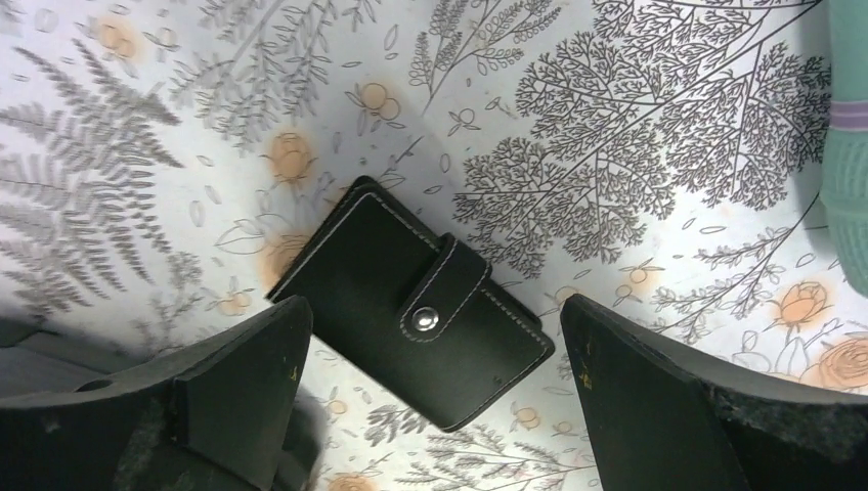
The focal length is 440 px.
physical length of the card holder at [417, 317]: 10.6cm
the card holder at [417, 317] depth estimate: 17.8cm
